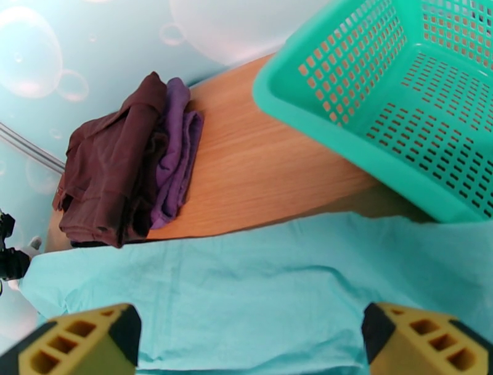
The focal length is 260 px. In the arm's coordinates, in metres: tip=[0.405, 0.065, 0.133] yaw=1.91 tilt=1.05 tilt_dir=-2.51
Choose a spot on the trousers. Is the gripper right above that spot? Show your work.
Trousers: pixel (246, 290)
Where the gripper would land: (324, 319)
Error right in the image ~ -0.071 m
Error up in the image ~ 0.031 m
Image right, in the arm's axes = (cos(yaw), sin(yaw)) = (cos(1.91), sin(1.91)) = (-0.333, 0.943)
Image up, in the arm's axes = (-sin(yaw), cos(yaw)) = (-0.943, -0.333)
Move = error right * image right + error up * image up = -0.071 * (-0.333, 0.943) + 0.031 * (-0.943, -0.333) = (-0.006, -0.077) m
Goal = tip + move = (0.405, 0.065) + (-0.006, -0.077) = (0.399, -0.012) m
Distance to move = sqrt((-0.006)**2 + (-0.077)**2) = 0.077 m
Lined up (within 0.02 m)? 0.077 >= 0.02, so no
